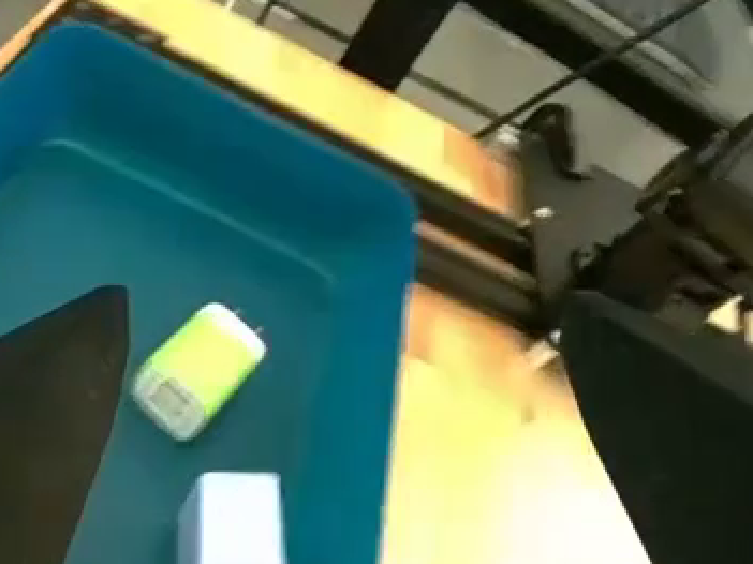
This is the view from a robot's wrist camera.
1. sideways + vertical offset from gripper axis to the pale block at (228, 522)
Left: 27 millimetres, down: 124 millimetres.
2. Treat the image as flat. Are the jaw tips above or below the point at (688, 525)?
Above.
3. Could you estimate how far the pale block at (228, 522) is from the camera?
Around 229 millimetres.
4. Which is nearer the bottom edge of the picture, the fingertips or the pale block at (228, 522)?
The pale block at (228, 522).
